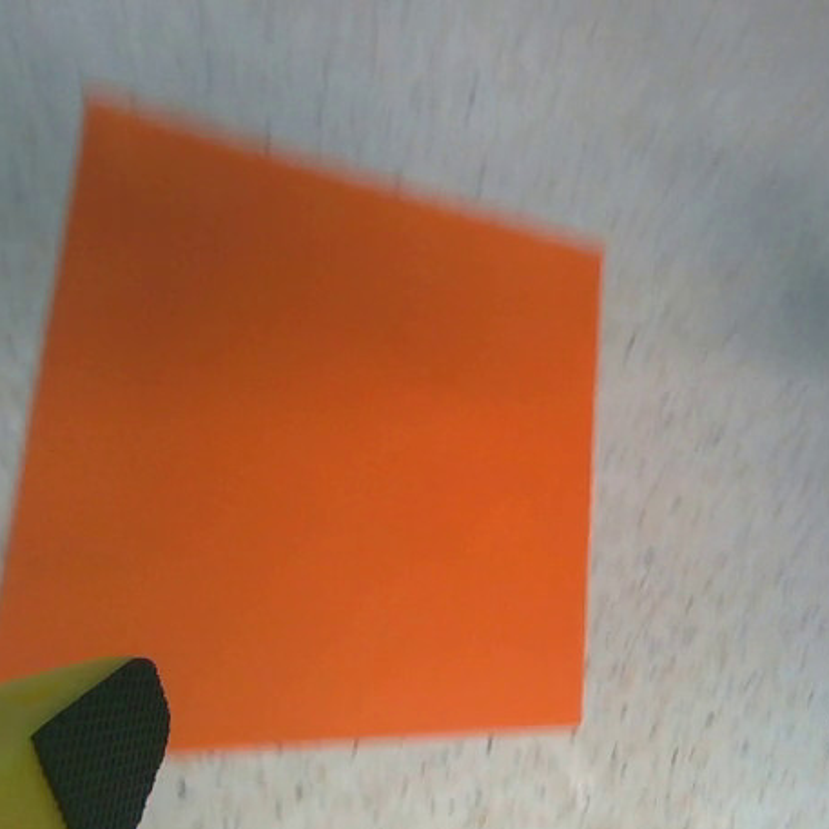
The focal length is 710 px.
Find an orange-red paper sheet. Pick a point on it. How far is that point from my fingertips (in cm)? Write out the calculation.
Where the fingertips would meet: pixel (499, 693), depth ≈ 9.3 cm
Orange-red paper sheet: pixel (305, 481), depth ≈ 22.6 cm
Ahead = object depth - fingertip depth = 22.6 - 9.3 = 13.3 cm
Right of the fingertips ≈ -6.0 cm
Down from the fingertips ≈ -1.9 cm
Straight-line distance = √(ahead² + right² + down²) = √(13.3² + (-6.0)² + (-1.9)²) = 14.7 cm
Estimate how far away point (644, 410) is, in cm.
29.6
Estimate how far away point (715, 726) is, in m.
0.295
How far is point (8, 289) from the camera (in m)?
0.194
